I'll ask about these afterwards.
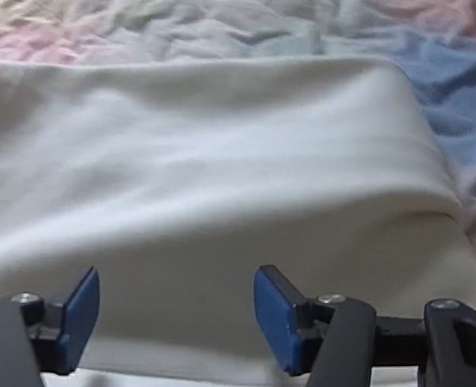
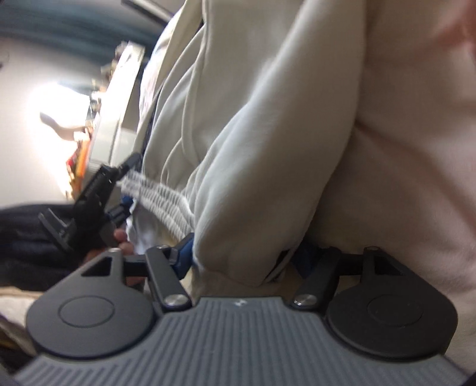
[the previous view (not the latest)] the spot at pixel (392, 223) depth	207 millimeters
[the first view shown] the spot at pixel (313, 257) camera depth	202 millimeters
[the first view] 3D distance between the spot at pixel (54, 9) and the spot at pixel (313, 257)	359 millimeters
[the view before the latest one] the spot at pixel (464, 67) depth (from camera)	349 millimeters
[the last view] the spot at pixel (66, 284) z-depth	51 millimeters
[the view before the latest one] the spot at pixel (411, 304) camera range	200 millimeters
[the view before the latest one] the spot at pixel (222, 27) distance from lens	392 millimeters
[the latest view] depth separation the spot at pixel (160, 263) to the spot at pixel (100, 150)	1012 millimeters
